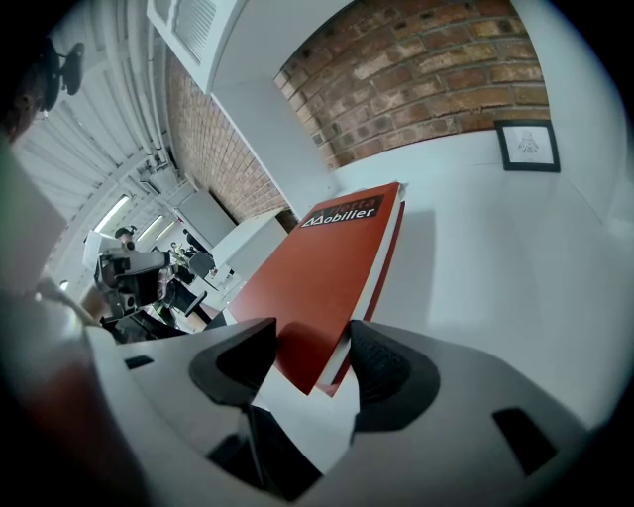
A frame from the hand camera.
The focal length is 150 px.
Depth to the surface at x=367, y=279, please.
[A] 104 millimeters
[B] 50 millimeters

[A]

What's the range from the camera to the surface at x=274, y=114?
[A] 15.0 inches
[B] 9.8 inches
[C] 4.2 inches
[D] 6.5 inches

[A]

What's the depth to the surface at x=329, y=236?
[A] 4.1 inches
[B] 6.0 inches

[B]

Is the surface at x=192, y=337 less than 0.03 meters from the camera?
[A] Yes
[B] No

[B]

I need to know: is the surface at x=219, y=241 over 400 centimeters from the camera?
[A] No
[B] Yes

[A]

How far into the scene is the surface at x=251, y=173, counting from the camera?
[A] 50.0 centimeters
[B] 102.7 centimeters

[B]

